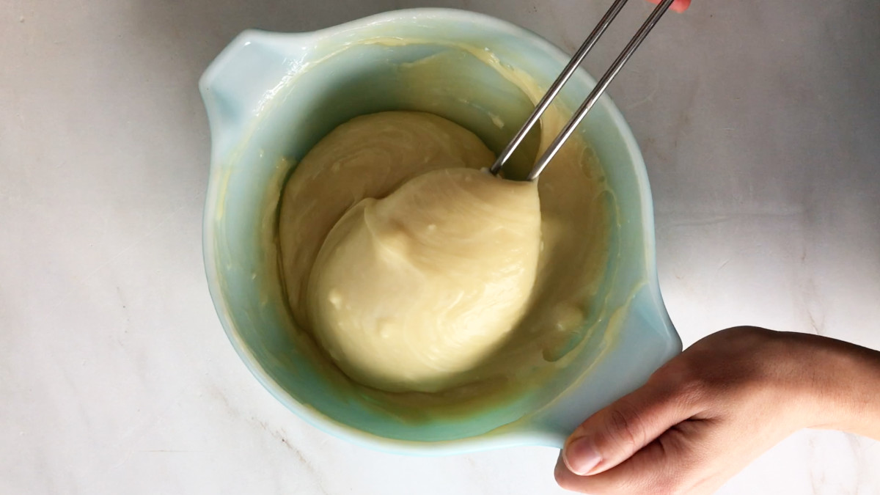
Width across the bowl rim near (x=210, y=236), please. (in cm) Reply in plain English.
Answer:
About 22.9 centimeters across.
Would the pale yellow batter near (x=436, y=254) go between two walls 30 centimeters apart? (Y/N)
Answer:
Y
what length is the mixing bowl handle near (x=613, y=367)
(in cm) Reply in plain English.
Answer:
Roughly 9.2 centimeters at its longest.
